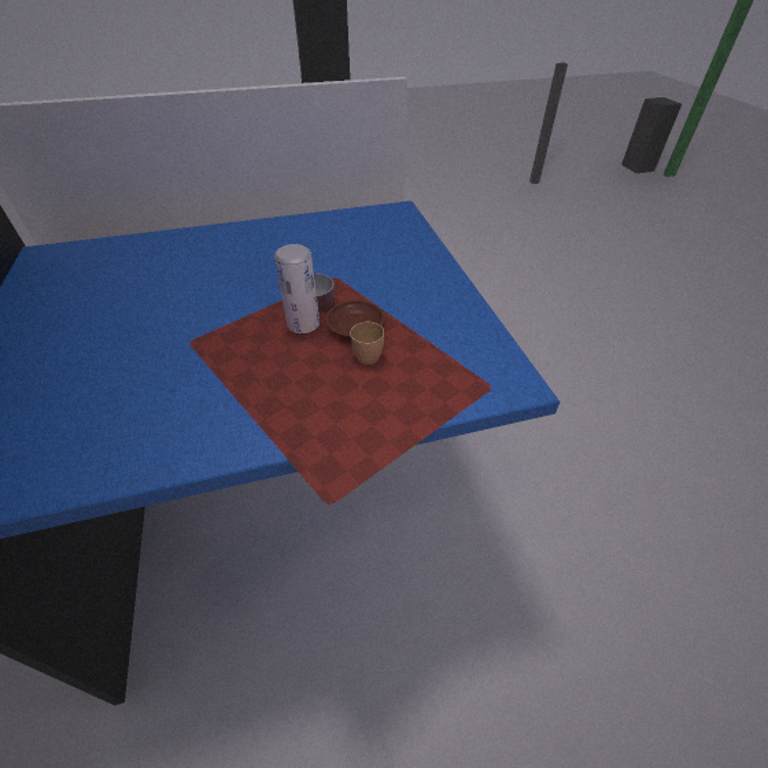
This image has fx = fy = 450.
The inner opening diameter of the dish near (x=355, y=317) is 0.087 m.
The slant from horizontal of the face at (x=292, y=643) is 0°.
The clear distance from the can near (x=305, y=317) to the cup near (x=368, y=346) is 0.082 m.
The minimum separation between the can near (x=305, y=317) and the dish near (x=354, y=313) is 0.011 m.
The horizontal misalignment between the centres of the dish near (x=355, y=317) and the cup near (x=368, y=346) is 0.081 m.
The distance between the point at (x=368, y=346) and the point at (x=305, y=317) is 0.127 m.
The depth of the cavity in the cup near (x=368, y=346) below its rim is 0.042 m.
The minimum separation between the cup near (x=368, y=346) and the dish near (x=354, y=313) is 0.011 m.
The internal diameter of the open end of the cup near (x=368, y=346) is 0.047 m.
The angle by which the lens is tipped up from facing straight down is 44°.
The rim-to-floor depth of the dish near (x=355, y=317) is 0.014 m.
